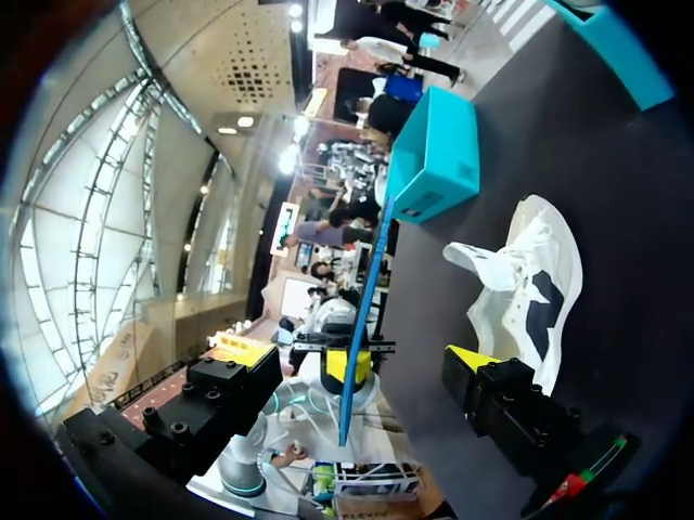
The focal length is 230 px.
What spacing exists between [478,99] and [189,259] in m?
6.279

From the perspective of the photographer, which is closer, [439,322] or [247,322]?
[439,322]

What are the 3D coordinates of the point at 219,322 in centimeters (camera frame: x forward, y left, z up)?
(568.8, 424.1, -165.8)

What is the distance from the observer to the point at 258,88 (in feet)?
12.376

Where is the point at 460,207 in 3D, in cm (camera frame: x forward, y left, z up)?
(51.8, -24.3, 14.7)

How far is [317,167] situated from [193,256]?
13.212 feet

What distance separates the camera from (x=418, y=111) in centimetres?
55.0

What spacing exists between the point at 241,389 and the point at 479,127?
643mm

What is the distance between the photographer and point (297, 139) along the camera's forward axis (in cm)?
522.6

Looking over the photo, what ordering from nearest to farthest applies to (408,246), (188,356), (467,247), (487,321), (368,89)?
1. (467,247)
2. (487,321)
3. (408,246)
4. (368,89)
5. (188,356)

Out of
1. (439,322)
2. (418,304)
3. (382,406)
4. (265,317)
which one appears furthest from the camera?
(265,317)

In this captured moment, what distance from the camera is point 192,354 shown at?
175.54 inches

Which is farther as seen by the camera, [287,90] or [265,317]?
[265,317]

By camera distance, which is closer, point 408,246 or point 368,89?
point 408,246

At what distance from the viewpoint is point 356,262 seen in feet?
8.930

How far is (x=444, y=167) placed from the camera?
425 millimetres

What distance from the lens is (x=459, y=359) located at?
96 mm

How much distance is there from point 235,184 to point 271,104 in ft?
8.121

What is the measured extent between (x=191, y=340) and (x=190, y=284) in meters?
1.495

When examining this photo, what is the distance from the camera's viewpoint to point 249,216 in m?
5.953

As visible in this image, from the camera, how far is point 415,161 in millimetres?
809

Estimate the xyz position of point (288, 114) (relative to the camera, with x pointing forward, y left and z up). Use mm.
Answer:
(4663, 1872, 3881)

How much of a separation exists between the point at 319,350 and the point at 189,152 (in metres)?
6.069
